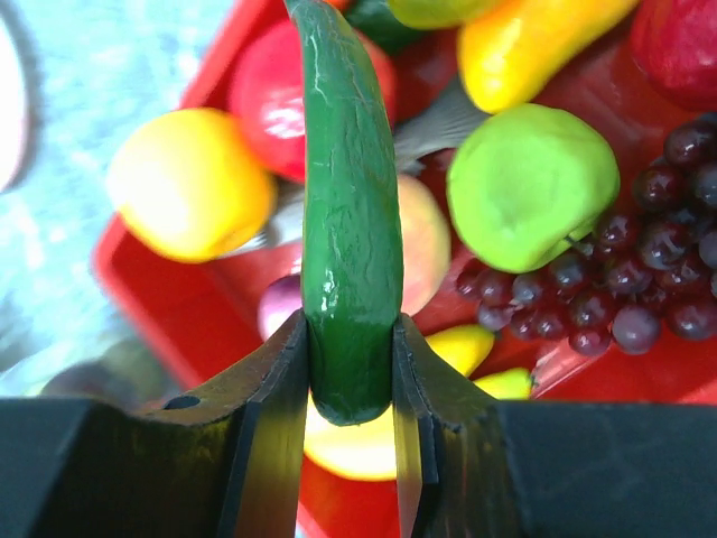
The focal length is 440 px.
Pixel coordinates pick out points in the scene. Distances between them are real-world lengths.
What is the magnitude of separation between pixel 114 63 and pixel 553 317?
1.285ft

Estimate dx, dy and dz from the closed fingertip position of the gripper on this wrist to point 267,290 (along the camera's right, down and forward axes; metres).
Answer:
(-0.060, -0.003, 0.137)

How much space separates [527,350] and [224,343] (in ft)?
0.690

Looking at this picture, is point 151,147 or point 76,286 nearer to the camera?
point 151,147

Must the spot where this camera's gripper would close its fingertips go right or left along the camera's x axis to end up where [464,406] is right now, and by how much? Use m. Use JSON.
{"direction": "right", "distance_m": 0.021}

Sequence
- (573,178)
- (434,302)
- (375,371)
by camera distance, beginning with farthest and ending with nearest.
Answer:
(434,302) → (573,178) → (375,371)

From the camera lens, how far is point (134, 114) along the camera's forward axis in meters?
0.368

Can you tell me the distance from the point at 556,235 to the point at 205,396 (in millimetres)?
164

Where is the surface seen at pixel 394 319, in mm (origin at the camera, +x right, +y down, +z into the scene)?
(8, 16, 129)

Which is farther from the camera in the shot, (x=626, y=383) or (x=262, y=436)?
(x=626, y=383)

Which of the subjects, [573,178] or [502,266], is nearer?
[573,178]

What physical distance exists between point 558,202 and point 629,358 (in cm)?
10.4

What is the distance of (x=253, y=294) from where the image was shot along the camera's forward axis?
350 millimetres

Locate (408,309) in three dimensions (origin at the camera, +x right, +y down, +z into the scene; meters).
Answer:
(0.022, 0.023, 0.236)

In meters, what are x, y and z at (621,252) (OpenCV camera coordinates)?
(0.118, -0.007, 0.203)

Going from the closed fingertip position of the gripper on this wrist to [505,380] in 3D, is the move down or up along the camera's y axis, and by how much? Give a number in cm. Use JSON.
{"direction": "down", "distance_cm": 4.4}

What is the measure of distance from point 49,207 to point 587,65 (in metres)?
0.480

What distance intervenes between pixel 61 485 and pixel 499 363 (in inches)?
10.65

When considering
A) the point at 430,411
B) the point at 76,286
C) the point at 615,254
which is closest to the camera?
the point at 430,411

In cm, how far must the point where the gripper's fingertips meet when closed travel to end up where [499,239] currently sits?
9.0

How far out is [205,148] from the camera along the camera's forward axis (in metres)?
0.217

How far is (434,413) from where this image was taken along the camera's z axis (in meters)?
0.067

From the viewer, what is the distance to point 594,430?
0.105ft

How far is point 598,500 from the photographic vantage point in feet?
0.096

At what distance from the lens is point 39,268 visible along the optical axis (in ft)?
1.500

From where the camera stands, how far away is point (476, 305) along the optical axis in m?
0.274

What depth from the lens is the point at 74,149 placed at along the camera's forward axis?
1.324ft
